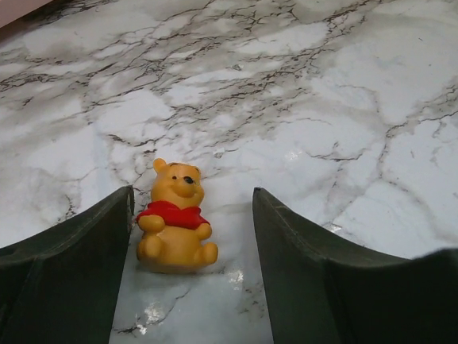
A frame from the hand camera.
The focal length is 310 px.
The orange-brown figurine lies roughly 26 millimetres from the fingertips.
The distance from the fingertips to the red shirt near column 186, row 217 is 22 millimetres.
